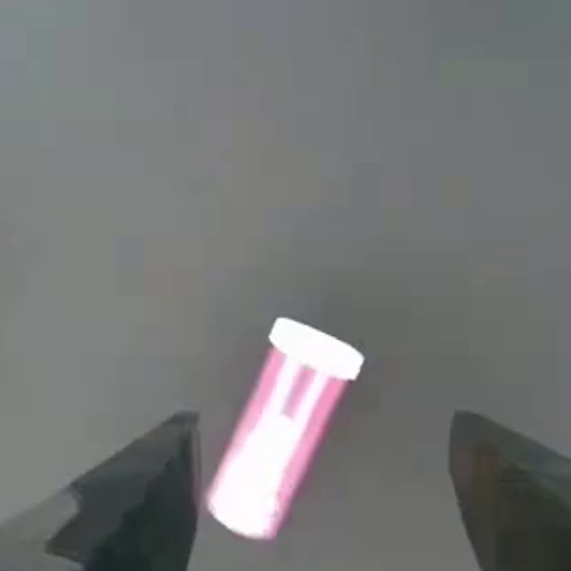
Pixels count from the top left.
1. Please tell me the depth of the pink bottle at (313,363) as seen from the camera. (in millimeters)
Its depth is about 171 mm.
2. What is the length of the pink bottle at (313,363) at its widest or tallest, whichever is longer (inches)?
I'd put the pink bottle at (313,363) at 2.6 in.
